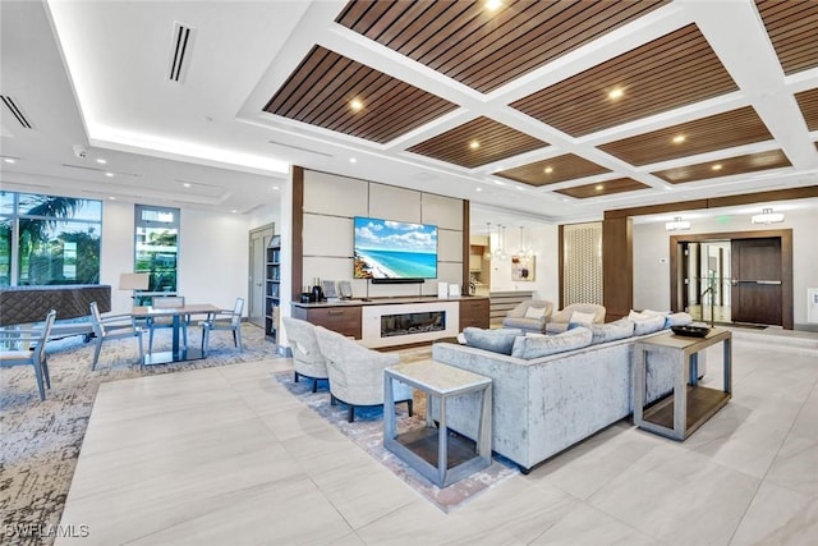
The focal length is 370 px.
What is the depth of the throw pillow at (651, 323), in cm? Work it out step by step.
Opposite edges: (634, 327), (665, 320)
Real span ≈ 33.9 cm
Span in pixels = √((665 - 634)² + (327 - 320)²) = 32 px
Distance = focal length · real span / span in pixels = 370 · 33.9 / 32 = 392.0 cm
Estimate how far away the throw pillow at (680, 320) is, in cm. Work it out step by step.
Opposite edges: (665, 323), (692, 318)
Real span ≈ 31.5 cm
Span in pixels = √((692 - 665)² + (323 - 318)²) = 27 px
Distance = focal length · real span / span in pixels = 370 · 31.5 / 27 = 431.7 cm
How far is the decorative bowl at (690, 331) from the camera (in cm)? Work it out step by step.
Opposite edges: (670, 327), (710, 331)
Real span ≈ 39.2 cm
Span in pixels = √((710 - 670)² + (331 - 327)²) = 40 px
Distance = focal length · real span / span in pixels = 370 · 39.2 / 40 = 362.6 cm
